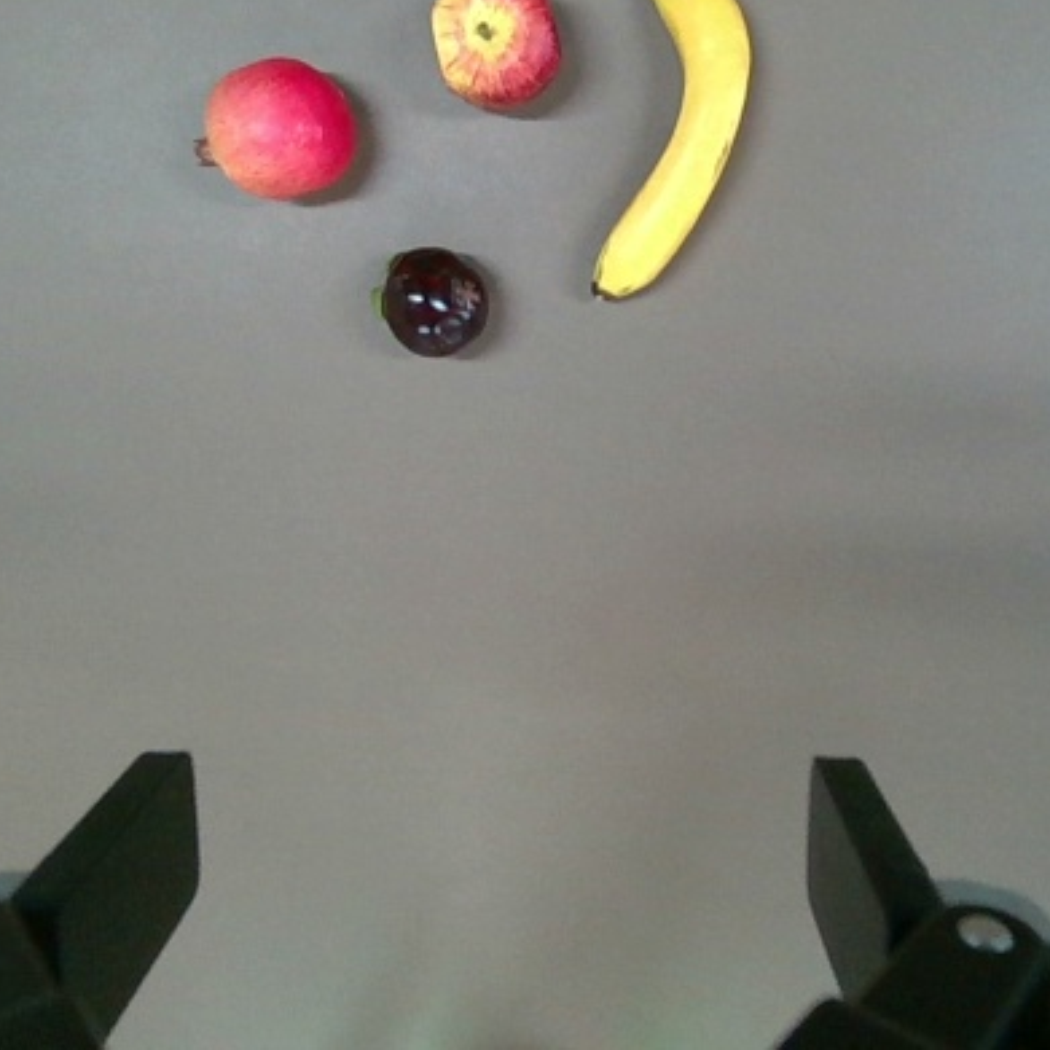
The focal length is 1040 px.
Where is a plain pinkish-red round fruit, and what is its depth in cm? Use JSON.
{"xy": [280, 124], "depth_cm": 54.3}
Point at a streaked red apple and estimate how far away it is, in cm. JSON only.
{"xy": [495, 30], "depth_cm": 53.2}
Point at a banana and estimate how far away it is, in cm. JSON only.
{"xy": [699, 9], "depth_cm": 55.0}
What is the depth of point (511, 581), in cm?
64.1
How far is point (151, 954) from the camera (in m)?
0.135
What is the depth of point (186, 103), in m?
0.612
